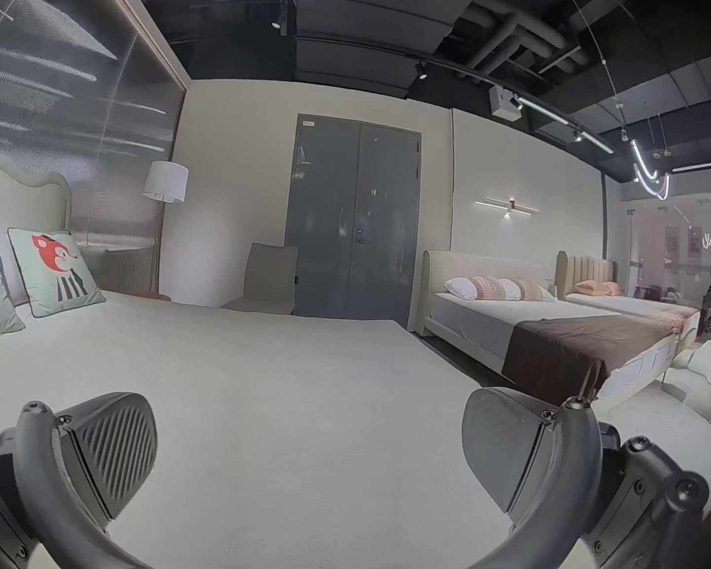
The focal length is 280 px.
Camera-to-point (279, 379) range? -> 0.66 metres
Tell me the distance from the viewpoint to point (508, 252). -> 3.38 metres
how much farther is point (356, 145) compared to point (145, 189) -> 1.09 metres
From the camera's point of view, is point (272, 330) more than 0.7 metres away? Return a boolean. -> true
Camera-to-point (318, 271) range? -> 2.92 metres
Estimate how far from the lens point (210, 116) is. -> 2.43 metres
